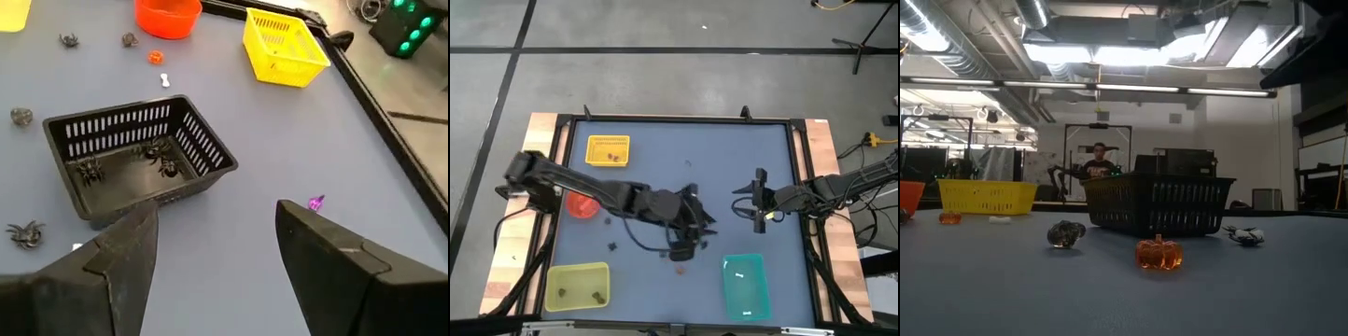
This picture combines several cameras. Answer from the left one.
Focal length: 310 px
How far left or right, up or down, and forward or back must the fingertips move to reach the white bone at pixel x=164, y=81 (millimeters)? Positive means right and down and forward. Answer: -43, -16, 356
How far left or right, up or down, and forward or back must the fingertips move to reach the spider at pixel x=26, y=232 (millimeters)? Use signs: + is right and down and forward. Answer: -148, 88, 127
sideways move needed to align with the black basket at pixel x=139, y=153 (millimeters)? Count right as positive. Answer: -64
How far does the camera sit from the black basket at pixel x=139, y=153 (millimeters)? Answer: 345
